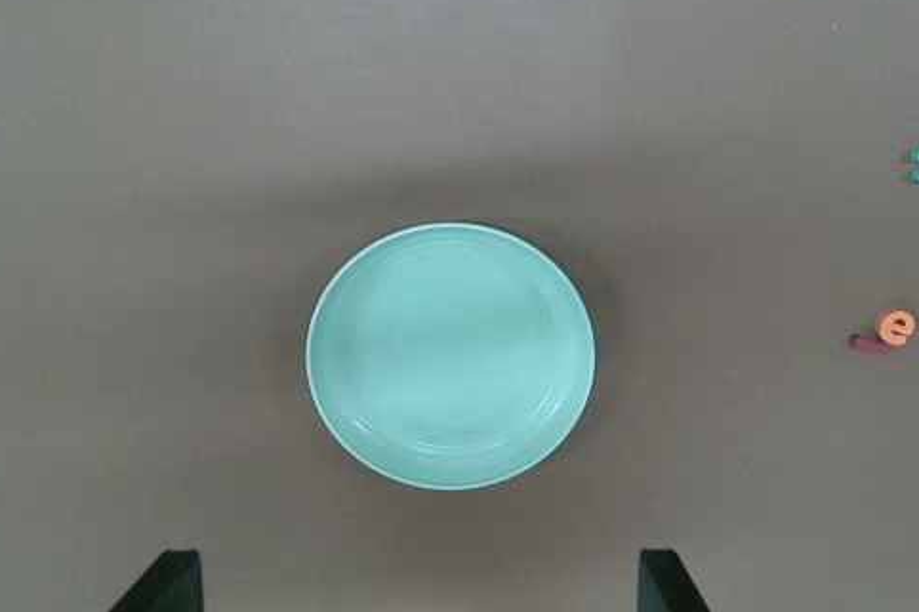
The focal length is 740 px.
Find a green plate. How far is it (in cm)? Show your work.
Location: (449, 340)
Opposite edges: (307, 356), (593, 356)
Size in pixels = 593 - 307 = 286 px
Actual size ≈ 19.6 cm
Depth = focal length × actual size / size in pixels = 740 × 19.6 / 286 = 50.7 cm
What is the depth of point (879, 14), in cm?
47.2
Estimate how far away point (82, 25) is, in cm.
46.1
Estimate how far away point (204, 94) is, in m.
0.475
